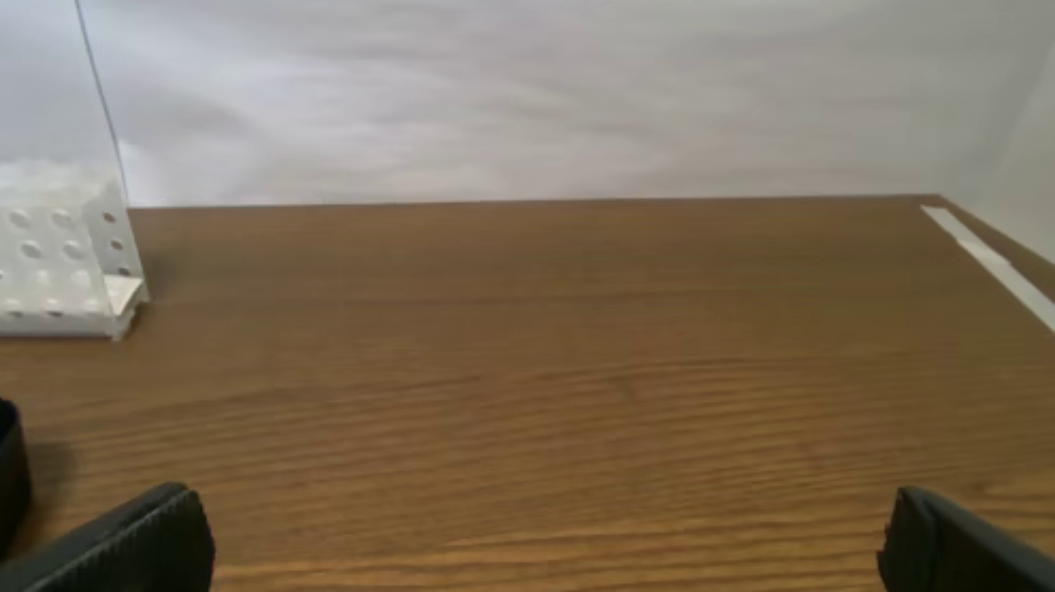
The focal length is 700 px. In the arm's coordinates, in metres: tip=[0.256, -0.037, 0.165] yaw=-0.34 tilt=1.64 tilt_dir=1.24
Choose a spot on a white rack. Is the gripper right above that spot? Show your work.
White rack: at (1, 243)
Where the gripper would land: below the image
Gap right in the image ≈ -0.325 m
Gap up in the image ≈ 0.265 m
Image right, in the arm's axes = (cos(yaw), sin(yaw)) = (cos(-0.34), sin(-0.34)) = (0.943, -0.333)
Image up, in the arm's axes = (-sin(yaw), cos(yaw)) = (0.333, 0.943)
Move = gap right · image right + gap up · image up = -0.325 · (0.943, -0.333) + 0.265 · (0.333, 0.943) = (-0.218, 0.358) m
Goal = tip + move = (0.256, -0.037) + (-0.218, 0.358) = (0.038, 0.321) m
Length of the move = √((-0.218)² + 0.358²) = 0.419 m
Lined up (within 0.02 m)? 0.419 ≥ 0.02, so no
